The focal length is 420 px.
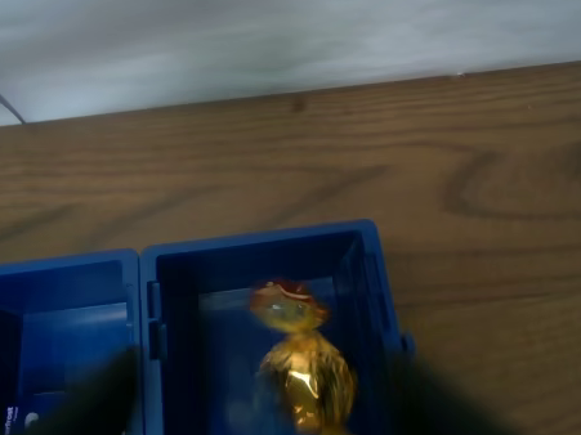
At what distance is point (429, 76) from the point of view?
0.30m

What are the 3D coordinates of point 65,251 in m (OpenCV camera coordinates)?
(-0.140, 0.021, 0.253)

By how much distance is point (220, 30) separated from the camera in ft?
0.71

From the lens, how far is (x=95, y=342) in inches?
9.07

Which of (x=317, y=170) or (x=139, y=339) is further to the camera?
(x=317, y=170)

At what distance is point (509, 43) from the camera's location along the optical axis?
0.27 meters

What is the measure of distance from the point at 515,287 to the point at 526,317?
0.058 feet

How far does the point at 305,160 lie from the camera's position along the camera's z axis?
283 mm

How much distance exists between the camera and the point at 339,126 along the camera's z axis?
0.963 ft

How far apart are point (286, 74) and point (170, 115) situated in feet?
0.29

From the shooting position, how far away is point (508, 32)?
263 mm

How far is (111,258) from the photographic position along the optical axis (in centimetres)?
17.0

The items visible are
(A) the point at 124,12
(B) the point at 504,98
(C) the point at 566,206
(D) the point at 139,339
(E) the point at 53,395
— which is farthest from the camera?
(B) the point at 504,98

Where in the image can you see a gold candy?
[305, 368]

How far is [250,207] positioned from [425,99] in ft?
0.49

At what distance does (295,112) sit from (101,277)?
0.17 m

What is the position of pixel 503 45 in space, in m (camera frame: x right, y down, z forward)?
(0.136, -0.110, 0.276)

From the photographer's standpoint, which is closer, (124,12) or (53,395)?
(124,12)
